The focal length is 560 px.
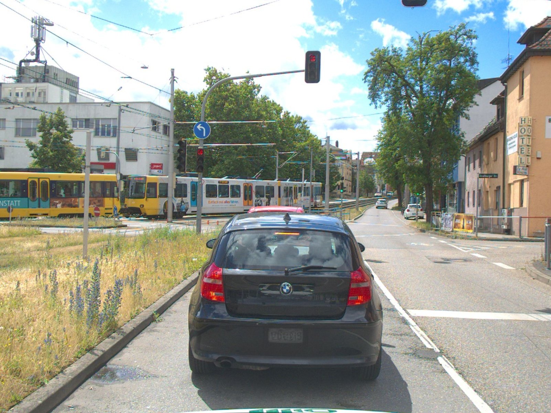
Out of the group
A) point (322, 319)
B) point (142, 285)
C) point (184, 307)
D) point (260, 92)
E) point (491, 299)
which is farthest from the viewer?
point (260, 92)

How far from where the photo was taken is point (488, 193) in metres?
37.2

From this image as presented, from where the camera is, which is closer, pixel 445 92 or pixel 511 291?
pixel 511 291

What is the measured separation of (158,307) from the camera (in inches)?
297

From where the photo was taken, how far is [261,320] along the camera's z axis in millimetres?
4433

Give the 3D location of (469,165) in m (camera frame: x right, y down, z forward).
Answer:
(15.52, -3.15, 44.69)

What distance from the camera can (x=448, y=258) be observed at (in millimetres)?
16960

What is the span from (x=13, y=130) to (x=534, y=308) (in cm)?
7457

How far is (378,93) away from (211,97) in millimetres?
42608

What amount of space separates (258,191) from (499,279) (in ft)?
145

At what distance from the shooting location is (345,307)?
438 centimetres

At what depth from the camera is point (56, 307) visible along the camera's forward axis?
6861 millimetres

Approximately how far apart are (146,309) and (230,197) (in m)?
44.9

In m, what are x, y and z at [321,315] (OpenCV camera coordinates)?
(0.36, 0.81, 4.36)

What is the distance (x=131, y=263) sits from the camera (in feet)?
40.5

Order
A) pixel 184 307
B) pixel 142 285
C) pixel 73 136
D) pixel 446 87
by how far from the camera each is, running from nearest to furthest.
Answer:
pixel 184 307, pixel 142 285, pixel 446 87, pixel 73 136

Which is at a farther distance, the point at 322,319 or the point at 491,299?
the point at 491,299

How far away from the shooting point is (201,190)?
4872 centimetres

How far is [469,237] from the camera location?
1068 inches

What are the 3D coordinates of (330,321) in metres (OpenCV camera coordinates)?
(0.43, 0.86, 4.36)

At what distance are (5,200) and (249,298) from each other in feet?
125

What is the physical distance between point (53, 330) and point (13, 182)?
38833 millimetres

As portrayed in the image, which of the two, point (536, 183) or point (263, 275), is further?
point (536, 183)
